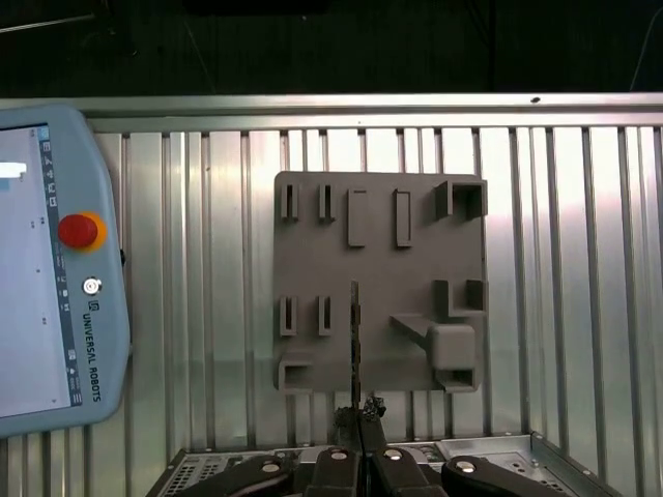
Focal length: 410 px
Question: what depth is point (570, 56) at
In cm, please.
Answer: 126.1

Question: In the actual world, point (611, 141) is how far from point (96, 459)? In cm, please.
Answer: 61.6

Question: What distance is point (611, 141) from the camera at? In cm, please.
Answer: 43.0

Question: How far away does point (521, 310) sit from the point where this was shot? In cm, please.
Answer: 41.8

